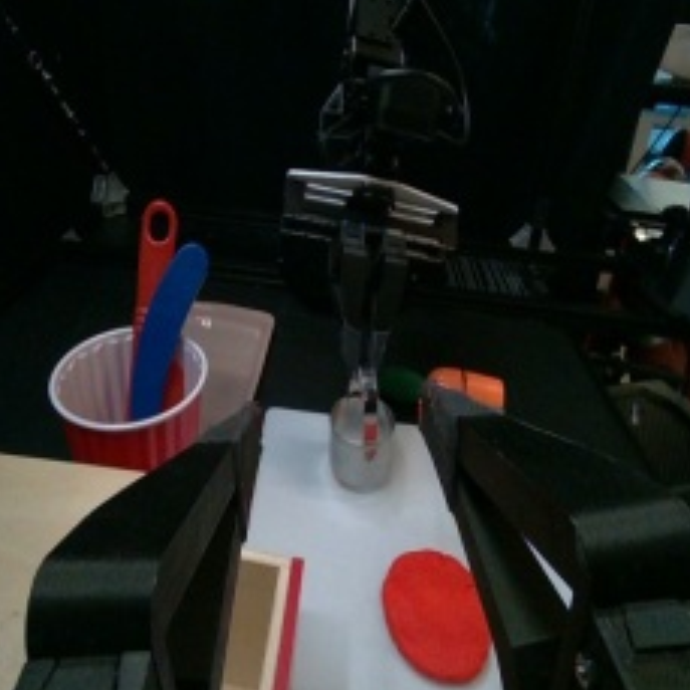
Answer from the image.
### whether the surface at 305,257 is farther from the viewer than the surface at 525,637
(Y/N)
Y

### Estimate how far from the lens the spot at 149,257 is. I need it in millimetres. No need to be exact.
335 mm

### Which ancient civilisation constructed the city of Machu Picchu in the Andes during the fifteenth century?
Machu Picchu was constructed by the Inca civilisation.

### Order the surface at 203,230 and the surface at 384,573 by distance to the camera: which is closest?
the surface at 384,573

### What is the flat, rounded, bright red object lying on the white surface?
It appears to be a flattened piece of red modelling dough.

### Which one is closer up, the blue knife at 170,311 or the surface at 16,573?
the surface at 16,573

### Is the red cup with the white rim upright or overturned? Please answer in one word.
Upright

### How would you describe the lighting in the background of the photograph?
The background is very dark, with most of it appearing nearly black.

